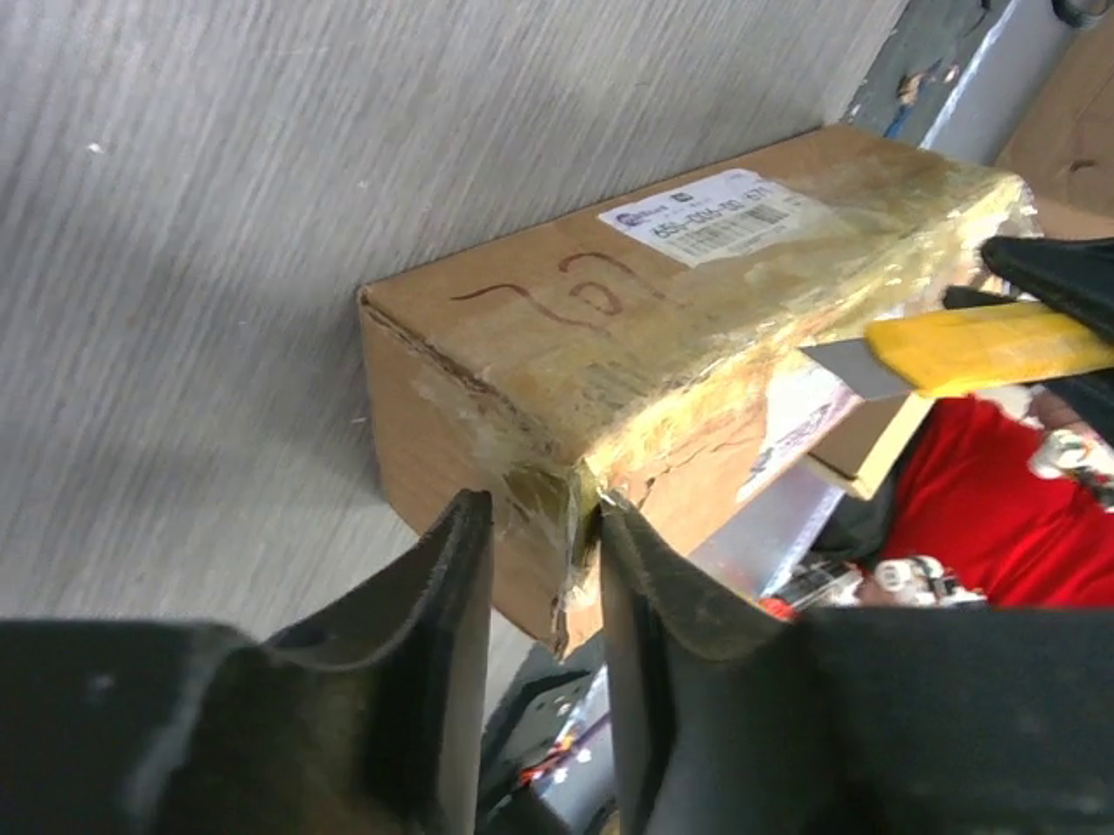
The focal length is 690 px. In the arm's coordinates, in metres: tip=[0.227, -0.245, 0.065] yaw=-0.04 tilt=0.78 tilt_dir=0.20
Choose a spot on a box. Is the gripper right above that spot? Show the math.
Box: at (610, 347)
Where the gripper would land: (393, 389)
Offset right in the picture ≈ 0.023 m
Offset up in the picture ≈ 0.029 m
Picture right, in the arm's axes = (cos(yaw), sin(yaw)) = (cos(-0.04), sin(-0.04)) = (0.999, -0.040)
Picture up, in the arm's axes = (-sin(yaw), cos(yaw)) = (0.040, 0.999)
Move = offset right × picture right + offset up × picture up = 0.023 × (0.999, -0.040) + 0.029 × (0.040, 0.999) = (0.024, 0.028) m
Goal = tip + move = (0.227, -0.245) + (0.024, 0.028) = (0.251, -0.217) m
Length of the move = √(0.024² + 0.028²) = 0.037 m
Lined up (within 0.02 m)? 0.037 ≥ 0.02, so no
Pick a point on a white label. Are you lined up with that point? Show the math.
White label: at (733, 213)
Where the gripper would land: (393, 389)
Offset right in the picture ≈ 0.104 m
Offset up in the picture ≈ 0.027 m
Picture right, in the arm's axes = (cos(yaw), sin(yaw)) = (cos(-0.04), sin(-0.04)) = (0.999, -0.040)
Picture up, in the arm's axes = (-sin(yaw), cos(yaw)) = (0.040, 0.999)
Move = offset right × picture right + offset up × picture up = 0.104 × (0.999, -0.040) + 0.027 × (0.040, 0.999) = (0.105, 0.023) m
Goal = tip + move = (0.227, -0.245) + (0.105, 0.023) = (0.332, -0.222) m
Length of the move = √(0.105² + 0.023²) = 0.107 m
Lined up (within 0.02 m)? 0.107 ≥ 0.02, so no
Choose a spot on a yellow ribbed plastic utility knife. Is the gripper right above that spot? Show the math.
Yellow ribbed plastic utility knife: at (946, 352)
Where the gripper would land: (393, 389)
Offset right in the picture ≈ 0.091 m
Offset up in the picture ≈ 0.019 m
Picture right, in the arm's axes = (cos(yaw), sin(yaw)) = (cos(-0.04), sin(-0.04)) = (0.999, -0.040)
Picture up, in the arm's axes = (-sin(yaw), cos(yaw)) = (0.040, 0.999)
Move = offset right × picture right + offset up × picture up = 0.091 × (0.999, -0.040) + 0.019 × (0.040, 0.999) = (0.092, 0.015) m
Goal = tip + move = (0.227, -0.245) + (0.092, 0.015) = (0.319, -0.230) m
Length of the move = √(0.092² + 0.015²) = 0.093 m
Lined up (within 0.02 m)? 0.093 ≥ 0.02, so no
